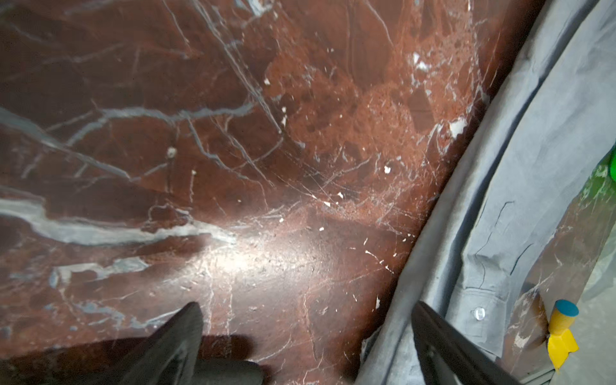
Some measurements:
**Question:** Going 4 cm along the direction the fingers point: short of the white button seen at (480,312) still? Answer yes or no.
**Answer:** Yes.

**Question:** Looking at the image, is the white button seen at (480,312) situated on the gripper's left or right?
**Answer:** Right!

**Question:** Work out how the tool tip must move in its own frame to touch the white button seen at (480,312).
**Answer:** Right 17.9 cm / down 11.4 cm / forward 8.2 cm.

